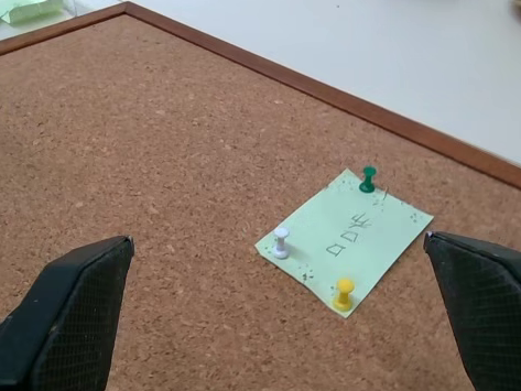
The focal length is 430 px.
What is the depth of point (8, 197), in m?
0.209
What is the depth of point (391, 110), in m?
0.285
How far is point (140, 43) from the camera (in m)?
0.334
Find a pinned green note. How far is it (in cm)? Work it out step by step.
Pixel: (344, 240)
Opposite edges: (306, 201), (386, 271)
Size in the image = sqrt((386 - 306)^2 + (271 - 201)^2) = 106 px
Actual size ≈ 5.0 cm
Distance from the camera = focal length * actual size / size in the image = 430 * 5.0 / 106 = 20.3 cm
